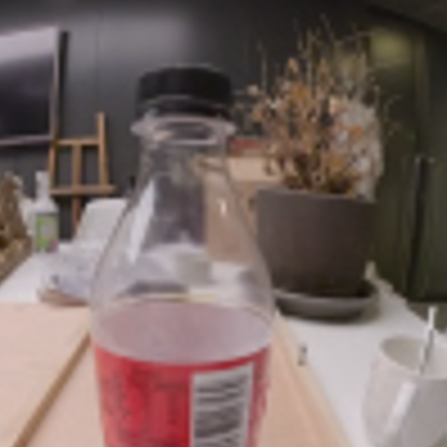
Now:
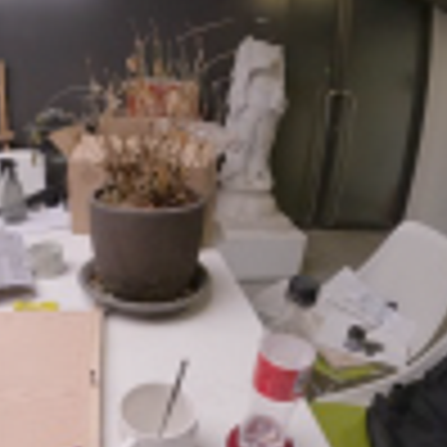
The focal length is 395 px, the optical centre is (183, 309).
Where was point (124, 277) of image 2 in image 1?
[300, 272]
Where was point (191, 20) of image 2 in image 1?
hidden
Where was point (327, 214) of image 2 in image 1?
[418, 287]
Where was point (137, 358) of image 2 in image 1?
[330, 352]
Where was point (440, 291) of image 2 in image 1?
out of view
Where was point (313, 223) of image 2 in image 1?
[404, 295]
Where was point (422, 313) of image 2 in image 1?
out of view
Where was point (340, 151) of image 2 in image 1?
[428, 219]
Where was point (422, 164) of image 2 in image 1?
out of view
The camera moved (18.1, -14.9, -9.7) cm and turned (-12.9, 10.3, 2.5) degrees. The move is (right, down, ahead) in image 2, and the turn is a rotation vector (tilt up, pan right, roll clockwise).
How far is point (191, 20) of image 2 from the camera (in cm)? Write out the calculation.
Match in image 1: hidden, so can't triangulate
Estimated depth ≈ 222.5 cm
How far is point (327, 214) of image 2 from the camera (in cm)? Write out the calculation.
Match in image 1: (418, 287)
Lens distortion: too large to triangulate
Estimated depth ≈ 346.4 cm
